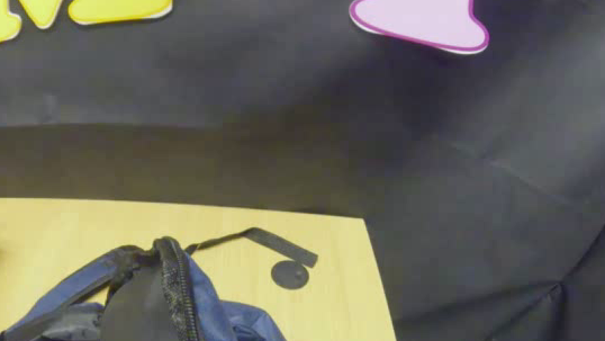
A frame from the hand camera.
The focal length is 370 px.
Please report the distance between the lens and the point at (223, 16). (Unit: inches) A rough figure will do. 17 in
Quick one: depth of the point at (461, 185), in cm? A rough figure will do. 56 cm
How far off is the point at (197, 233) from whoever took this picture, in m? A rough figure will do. 0.57 m
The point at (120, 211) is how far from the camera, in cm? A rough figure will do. 59 cm
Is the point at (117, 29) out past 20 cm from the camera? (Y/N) Y
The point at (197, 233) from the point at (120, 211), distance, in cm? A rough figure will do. 15 cm
